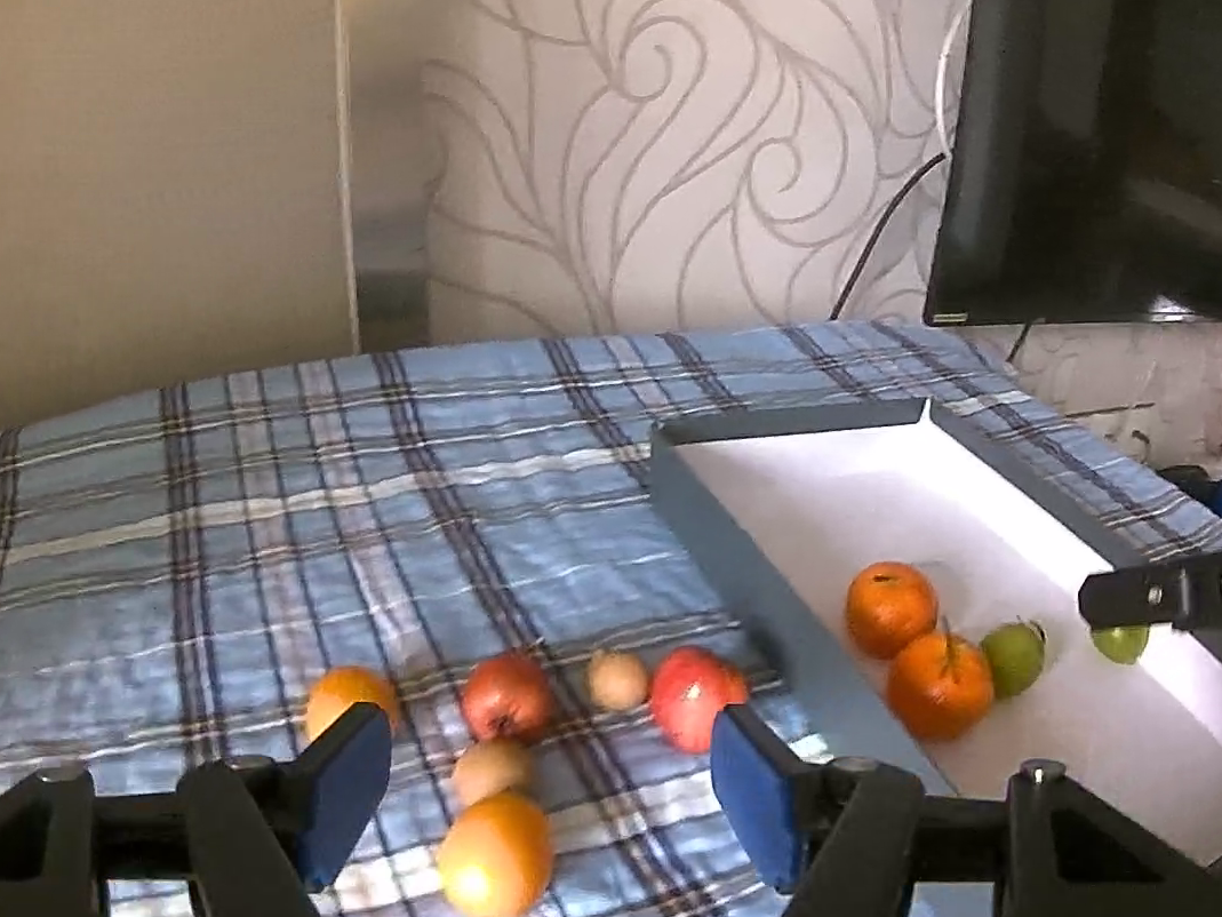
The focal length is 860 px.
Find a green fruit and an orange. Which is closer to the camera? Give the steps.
Green fruit: at (1014, 650), depth ≈ 28.5 cm
Orange: at (494, 861), depth ≈ 21.8 cm
Comparison: 21.8 < 28.5
Answer: orange
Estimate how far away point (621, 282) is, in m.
0.689
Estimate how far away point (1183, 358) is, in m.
1.031
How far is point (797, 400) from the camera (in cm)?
52.3
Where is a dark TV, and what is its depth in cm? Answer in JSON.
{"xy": [1155, 71], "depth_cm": 63.6}
